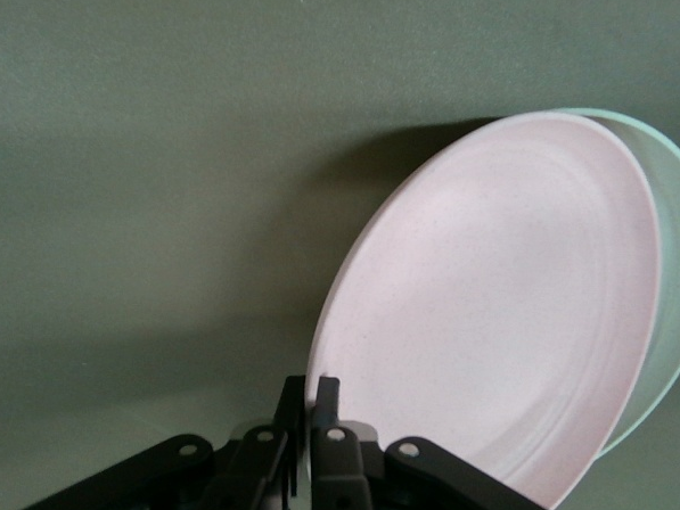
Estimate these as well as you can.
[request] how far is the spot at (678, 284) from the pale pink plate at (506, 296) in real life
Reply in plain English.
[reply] Measured point to point, the pale pink plate at (506, 296) and the spot at (678, 284) are 12.3 cm apart.
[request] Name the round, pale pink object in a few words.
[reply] A shallow plate
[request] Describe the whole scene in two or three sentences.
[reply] A black gripper is at the edge of a pale pink plate, with its fingers on either side of the rim. Behind that plate is a pale green one, mostly hidden. The background is a plain grey-green surface with a dark shadow on it.
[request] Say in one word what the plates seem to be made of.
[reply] Plastic
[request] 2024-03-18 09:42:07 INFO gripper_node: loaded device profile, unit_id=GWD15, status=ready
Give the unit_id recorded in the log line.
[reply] GWD15
